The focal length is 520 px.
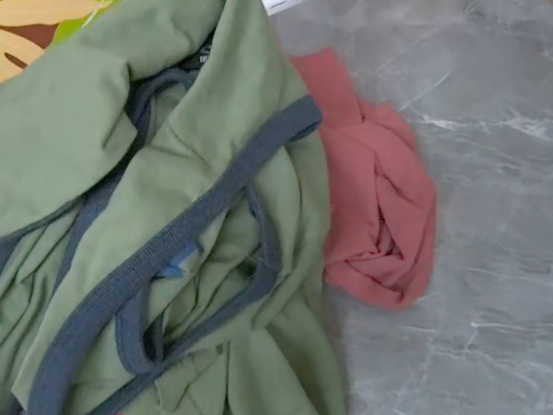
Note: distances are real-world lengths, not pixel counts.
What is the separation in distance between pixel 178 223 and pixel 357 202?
0.15 metres

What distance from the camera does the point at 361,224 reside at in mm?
354

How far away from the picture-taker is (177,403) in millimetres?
274

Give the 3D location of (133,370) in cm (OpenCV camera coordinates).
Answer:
(-7.2, 7.6, 24.7)

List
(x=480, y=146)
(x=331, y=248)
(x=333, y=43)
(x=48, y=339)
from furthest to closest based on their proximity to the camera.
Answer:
(x=333, y=43) > (x=480, y=146) > (x=331, y=248) > (x=48, y=339)

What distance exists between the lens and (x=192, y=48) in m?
0.29

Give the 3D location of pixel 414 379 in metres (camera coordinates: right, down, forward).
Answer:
(0.081, 0.097, 0.317)

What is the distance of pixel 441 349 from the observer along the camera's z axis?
0.32 metres

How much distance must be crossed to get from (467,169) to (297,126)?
5.78 inches

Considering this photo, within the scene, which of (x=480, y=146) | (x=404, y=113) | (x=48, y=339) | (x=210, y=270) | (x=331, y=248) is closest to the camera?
(x=48, y=339)

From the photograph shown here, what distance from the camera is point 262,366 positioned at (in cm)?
29.0

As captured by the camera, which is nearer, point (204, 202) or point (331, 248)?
point (204, 202)

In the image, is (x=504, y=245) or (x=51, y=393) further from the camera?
(x=504, y=245)

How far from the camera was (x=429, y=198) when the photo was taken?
1.166ft

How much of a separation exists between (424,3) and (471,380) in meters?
0.33

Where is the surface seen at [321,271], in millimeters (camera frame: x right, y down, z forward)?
(27, 40, 342)

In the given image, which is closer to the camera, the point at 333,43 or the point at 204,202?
the point at 204,202

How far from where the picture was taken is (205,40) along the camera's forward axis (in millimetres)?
301

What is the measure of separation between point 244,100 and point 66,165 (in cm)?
10.2

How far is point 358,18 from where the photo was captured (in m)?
0.51

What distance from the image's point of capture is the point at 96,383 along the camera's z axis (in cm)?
25.4

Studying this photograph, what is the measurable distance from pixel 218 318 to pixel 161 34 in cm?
14.7
